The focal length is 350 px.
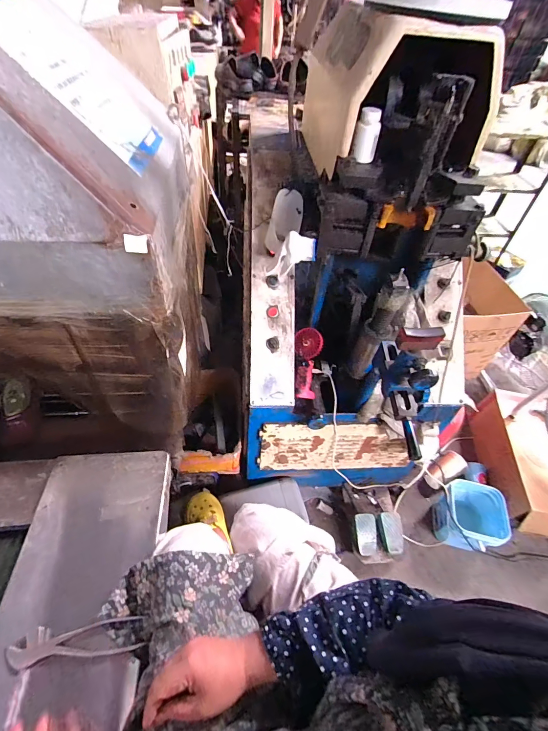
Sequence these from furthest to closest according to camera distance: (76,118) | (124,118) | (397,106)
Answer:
(397,106) → (124,118) → (76,118)

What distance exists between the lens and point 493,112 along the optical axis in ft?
2.22

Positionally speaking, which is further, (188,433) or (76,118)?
(188,433)

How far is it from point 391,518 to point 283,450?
22.23 inches

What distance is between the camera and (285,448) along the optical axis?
45.49 inches

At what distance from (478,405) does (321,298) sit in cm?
113.5

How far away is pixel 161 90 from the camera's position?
0.78 m

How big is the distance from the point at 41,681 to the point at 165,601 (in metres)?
0.20

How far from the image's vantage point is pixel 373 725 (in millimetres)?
286

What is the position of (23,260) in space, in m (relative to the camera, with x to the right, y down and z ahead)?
(-0.366, -0.153, 0.512)

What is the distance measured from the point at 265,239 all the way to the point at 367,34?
464 millimetres

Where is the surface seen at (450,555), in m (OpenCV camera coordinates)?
(0.707, 0.759, 1.377)

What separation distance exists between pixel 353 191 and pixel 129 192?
0.45 metres

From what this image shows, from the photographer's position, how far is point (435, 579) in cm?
132.1

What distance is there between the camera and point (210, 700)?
41.0 cm

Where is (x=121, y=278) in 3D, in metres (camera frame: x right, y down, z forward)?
(-0.240, -0.137, 0.551)

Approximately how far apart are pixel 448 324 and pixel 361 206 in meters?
0.53

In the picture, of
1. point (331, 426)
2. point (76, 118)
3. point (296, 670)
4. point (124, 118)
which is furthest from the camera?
point (331, 426)

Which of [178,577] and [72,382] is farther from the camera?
[72,382]

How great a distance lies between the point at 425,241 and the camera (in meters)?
0.80

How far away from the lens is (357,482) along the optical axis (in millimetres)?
1426

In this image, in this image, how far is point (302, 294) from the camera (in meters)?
1.22

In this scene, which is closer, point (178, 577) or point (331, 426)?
point (178, 577)
